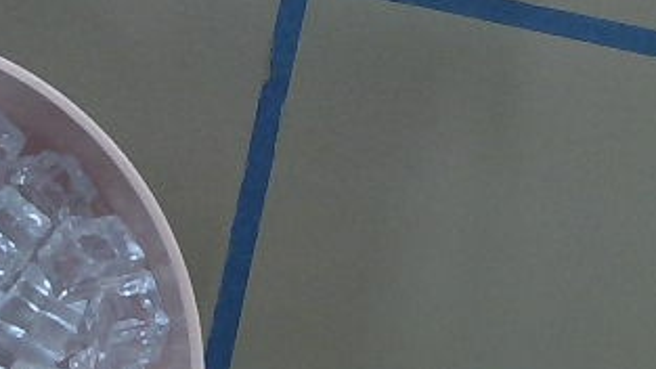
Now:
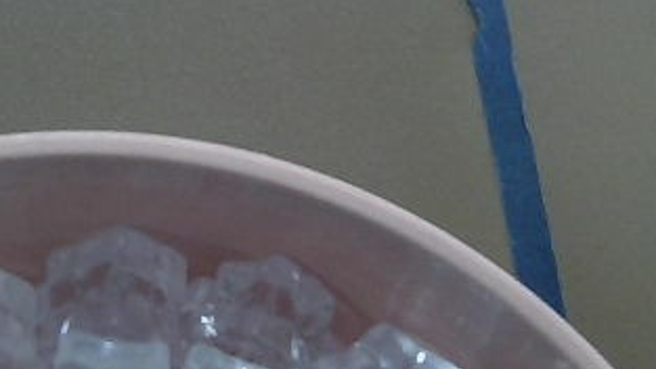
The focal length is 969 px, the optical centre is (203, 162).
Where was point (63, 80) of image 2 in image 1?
[6, 9]
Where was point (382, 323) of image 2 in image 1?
[115, 214]
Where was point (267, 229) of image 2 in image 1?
[66, 136]
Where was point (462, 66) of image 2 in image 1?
[250, 96]
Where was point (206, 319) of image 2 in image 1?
[21, 175]
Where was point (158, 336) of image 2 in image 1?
out of view
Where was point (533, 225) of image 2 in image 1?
[253, 207]
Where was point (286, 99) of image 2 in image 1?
[136, 74]
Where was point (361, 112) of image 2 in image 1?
[179, 99]
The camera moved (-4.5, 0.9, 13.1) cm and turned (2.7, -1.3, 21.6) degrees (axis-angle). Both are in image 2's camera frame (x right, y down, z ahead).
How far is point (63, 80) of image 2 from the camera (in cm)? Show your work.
Match in image 1: (6, 9)
Lens distortion: small
Without the rotation = (6, 9) rotated by (-2.7, 1.3, -21.6) degrees = (-4, 133)
Disparity in x = -4 − 63 = -67 px
Pixels from centre = -4 − 203 = -207 px
Depth = (focal length × move right − pixels from centre × move ahead) / disparity = (969 × (-4.5) − (-207) × 13.1) / (-67) = (-4360.5 − (-2711.7)) / (-67) = -1648.8 / (-67) = 24.6 cm
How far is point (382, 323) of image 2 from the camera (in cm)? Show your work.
Match in image 1: (115, 214)
Lens distortion: small
Without the rotation = (115, 214) rotated by (-2.7, 1.3, -21.6) degrees = (170, 284)
Disparity in x = 170 − 382 = -212 px
Pixels from centre = 170 − 203 = -33 px
Depth = (focal length × move right − pixels from centre × move ahead) / disparity = (969 × (-4.5) − (-33) × 13.1) / (-212) = (-4360.5 − (-432.3)) / (-212) = -3928.2 / (-212) = 18.5 cm
